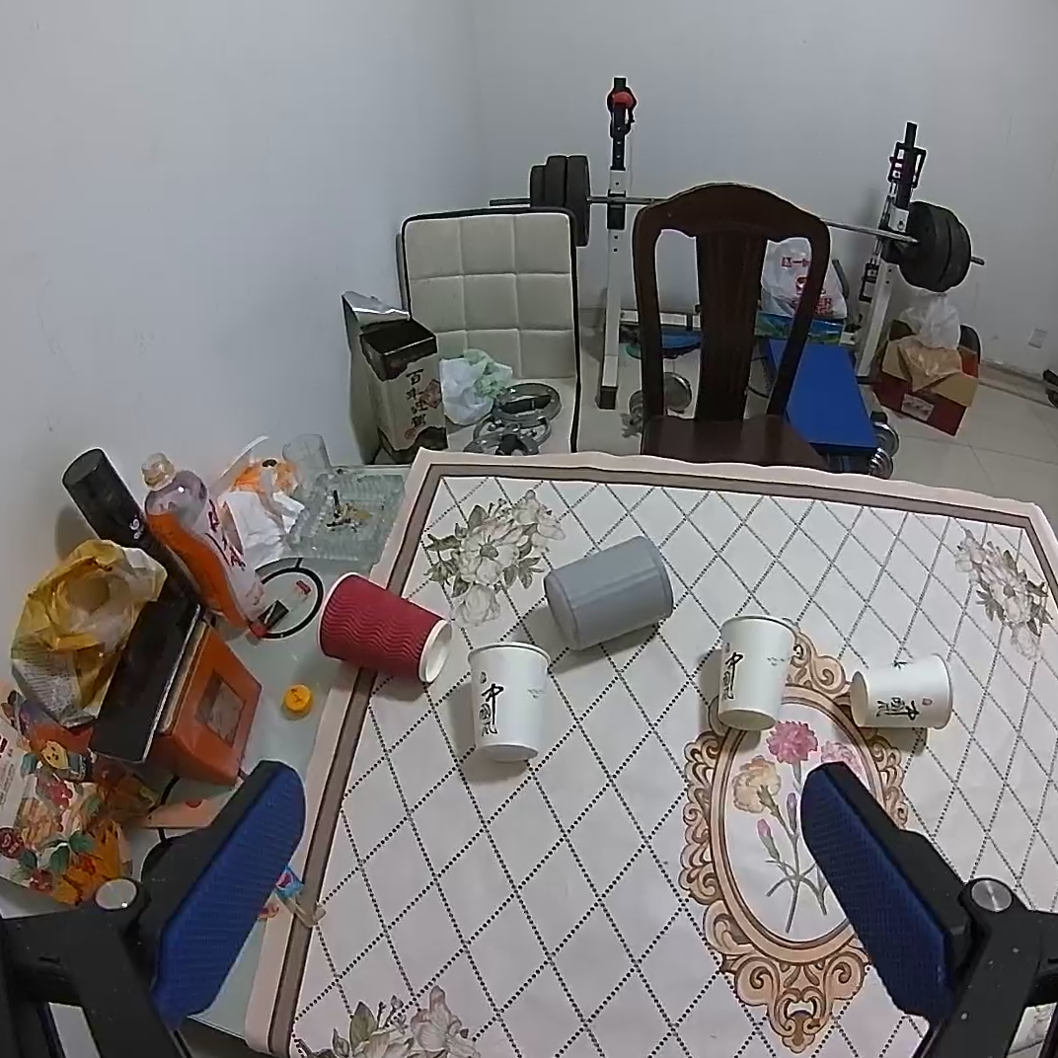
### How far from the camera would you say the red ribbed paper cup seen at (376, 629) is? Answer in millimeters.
525 millimeters.

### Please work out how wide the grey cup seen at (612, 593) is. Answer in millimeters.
Around 77 millimeters across.

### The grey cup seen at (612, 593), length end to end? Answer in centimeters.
Maybe 11.0 centimeters.

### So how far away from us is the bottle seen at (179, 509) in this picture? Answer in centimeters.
About 48.2 centimeters from the camera.

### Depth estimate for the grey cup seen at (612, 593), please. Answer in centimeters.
The depth is 52.9 centimeters.

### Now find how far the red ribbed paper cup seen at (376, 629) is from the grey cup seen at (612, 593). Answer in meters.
I'd say 0.211 meters.

